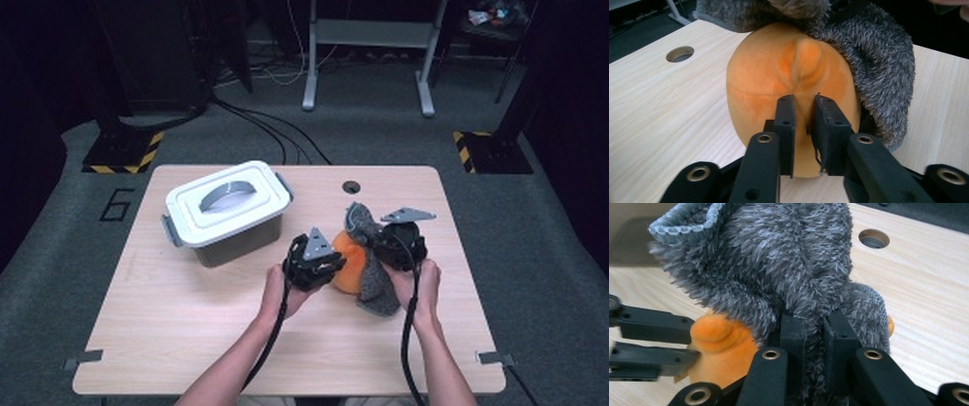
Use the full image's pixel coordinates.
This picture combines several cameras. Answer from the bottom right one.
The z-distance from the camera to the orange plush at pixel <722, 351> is 10.1 cm.
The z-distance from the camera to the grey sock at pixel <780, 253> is 8.8 cm.
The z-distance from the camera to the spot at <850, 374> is 7.5 cm.
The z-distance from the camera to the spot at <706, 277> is 8.6 cm.
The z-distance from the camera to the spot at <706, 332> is 9.1 cm.
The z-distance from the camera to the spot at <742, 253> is 8.9 cm.
